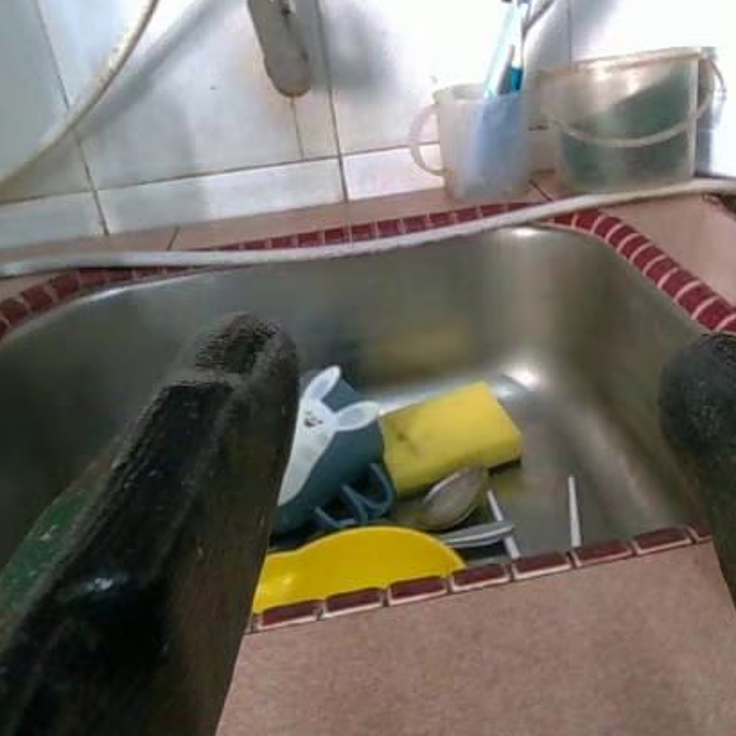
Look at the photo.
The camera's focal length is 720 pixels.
The overall length of the yellow sponge near <458, 429> works out to 9.2 centimeters.
Out of the yellow dish near <363, 557> and the spoon near <451, 501>, the one further from the camera is the spoon.
